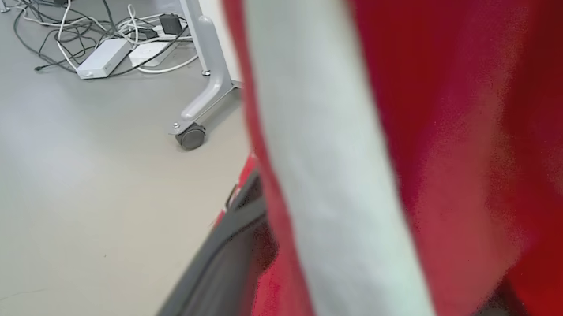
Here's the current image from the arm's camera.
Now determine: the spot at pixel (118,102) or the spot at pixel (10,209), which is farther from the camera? From the camera's viewpoint, the farther of the spot at pixel (118,102) and the spot at pixel (10,209) is the spot at pixel (118,102).
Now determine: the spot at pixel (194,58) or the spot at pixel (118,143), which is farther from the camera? From the camera's viewpoint, the farther of the spot at pixel (194,58) and the spot at pixel (118,143) is the spot at pixel (194,58).
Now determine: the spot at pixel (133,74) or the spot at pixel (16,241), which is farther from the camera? From the camera's viewpoint, the farther of the spot at pixel (133,74) and the spot at pixel (16,241) is the spot at pixel (133,74).
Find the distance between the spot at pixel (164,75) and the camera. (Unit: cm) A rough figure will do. Along the camera's viewing axis, the spot at pixel (164,75) is 121 cm out.
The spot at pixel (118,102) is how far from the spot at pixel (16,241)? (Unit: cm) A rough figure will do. The Euclidean distance from the spot at pixel (16,241) to the spot at pixel (118,102) measures 44 cm.
